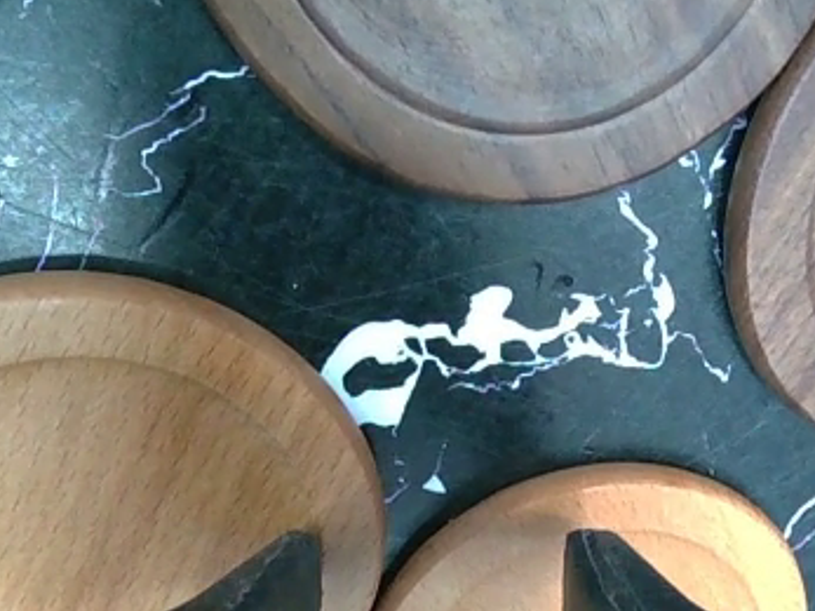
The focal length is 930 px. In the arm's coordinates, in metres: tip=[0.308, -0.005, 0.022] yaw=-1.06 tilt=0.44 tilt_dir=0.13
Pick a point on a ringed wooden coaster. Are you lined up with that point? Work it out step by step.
Ringed wooden coaster: at (31, 461)
Spot straight below the gripper: (429, 506)
Gap right in the picture ≈ -0.059 m
Gap up in the picture ≈ 0.019 m
Picture right, in the arm's axes = (cos(yaw), sin(yaw)) = (cos(-1.06), sin(-1.06)) = (0.489, -0.872)
Picture up, in the arm's axes = (-sin(yaw), cos(yaw)) = (0.872, 0.489)
Move = gap right × picture right + gap up × picture up = -0.059 × (0.489, -0.872) + 0.019 × (0.872, 0.489) = (-0.012, 0.061) m
New position = tip + move = (0.308, -0.005) + (-0.012, 0.061) = (0.296, 0.056) m
Distance to move = √((-0.012)² + 0.061²) = 0.062 m
Lined up (within 0.02 m)? 0.062 ≥ 0.02, so no
